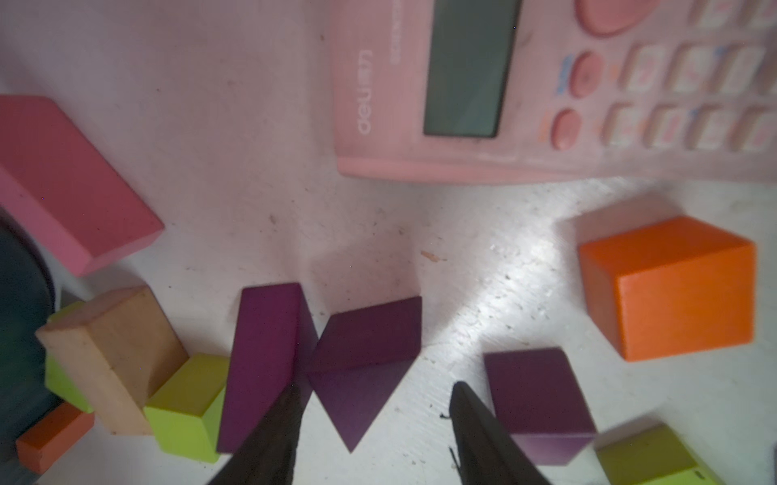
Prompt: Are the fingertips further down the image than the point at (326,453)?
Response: no

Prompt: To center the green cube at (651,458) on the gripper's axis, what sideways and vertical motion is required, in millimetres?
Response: right 109, down 31

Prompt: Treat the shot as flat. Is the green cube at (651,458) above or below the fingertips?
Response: below

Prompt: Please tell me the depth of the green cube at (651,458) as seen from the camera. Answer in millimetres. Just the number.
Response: 107

